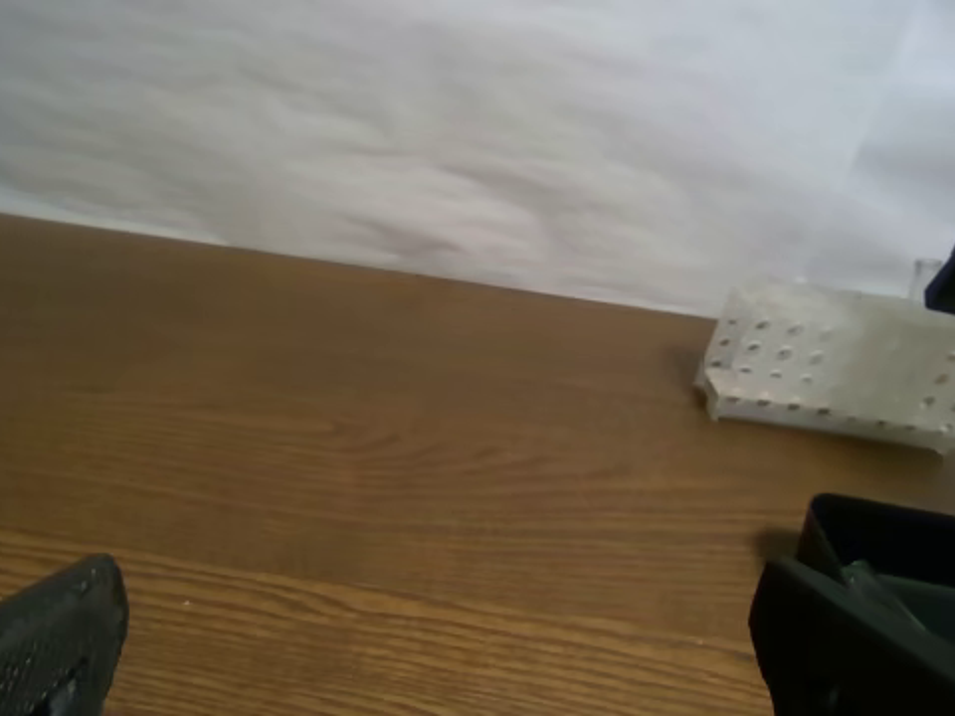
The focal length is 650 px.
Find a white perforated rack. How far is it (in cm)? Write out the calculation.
Position in the image: (834, 360)
Edge pixels: (846, 432), (867, 294)
Apparent span = sqrt((867 - 846)^2 + (432 - 294)^2) = 140 px
Real span: about 10.1 cm
Depth = focal length * real span / apparent span = 650 * 10.1 / 140 = 46.9 cm
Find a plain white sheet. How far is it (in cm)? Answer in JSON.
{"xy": [635, 152], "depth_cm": 56.6}
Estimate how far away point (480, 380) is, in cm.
48.5
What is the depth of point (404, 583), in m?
0.31
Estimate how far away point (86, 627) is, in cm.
8.9
